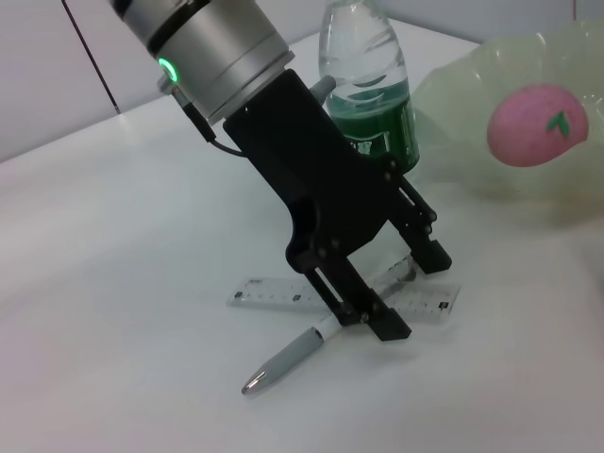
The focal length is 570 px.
Which is closest to the camera between the point at (282, 346) and the point at (23, 328)? point at (282, 346)
Which is closest to the camera between the point at (430, 418) and the point at (490, 192)? point at (430, 418)
Which is closest to the camera between the point at (388, 41) and the point at (248, 22)? point at (248, 22)
I'd like the distance from the camera to the point at (226, 389). Answer in centimeters. A rough figure will do. 34
Now find how far the point at (23, 328) is from the point at (388, 41). Answer in centimeters. A rough figure will do. 34
